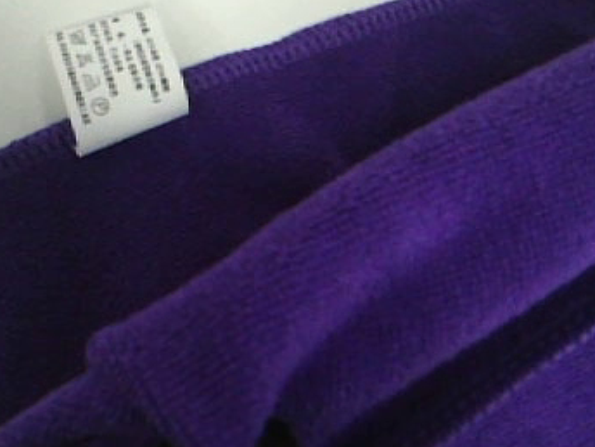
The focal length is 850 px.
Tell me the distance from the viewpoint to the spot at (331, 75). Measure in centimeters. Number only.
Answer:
20.5
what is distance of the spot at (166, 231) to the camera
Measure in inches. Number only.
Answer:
7.3
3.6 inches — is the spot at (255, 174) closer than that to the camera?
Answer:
no
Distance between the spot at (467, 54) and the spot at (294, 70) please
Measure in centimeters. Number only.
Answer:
4.3
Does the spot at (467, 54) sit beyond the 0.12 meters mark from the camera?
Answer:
yes
